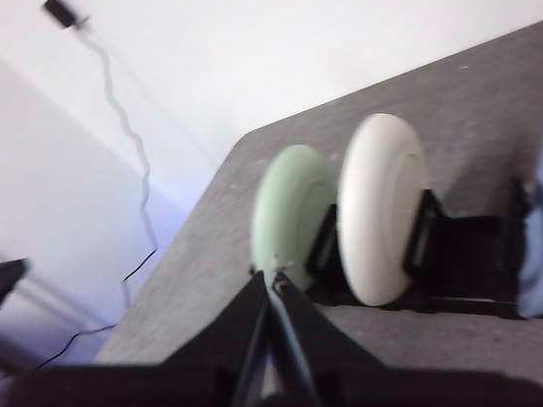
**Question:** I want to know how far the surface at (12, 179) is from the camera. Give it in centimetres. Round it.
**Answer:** Somewhere near 134 cm.

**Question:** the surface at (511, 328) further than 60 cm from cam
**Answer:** No.

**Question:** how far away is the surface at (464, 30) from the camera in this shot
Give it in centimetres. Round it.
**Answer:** It's roughly 75 cm from the lens.

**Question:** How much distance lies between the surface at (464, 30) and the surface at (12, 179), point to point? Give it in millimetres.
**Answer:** Looks like 1274 mm.

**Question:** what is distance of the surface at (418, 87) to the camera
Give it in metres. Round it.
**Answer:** I'd estimate 0.79 m.

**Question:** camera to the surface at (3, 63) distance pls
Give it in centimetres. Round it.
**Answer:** Estimated at 132 cm.

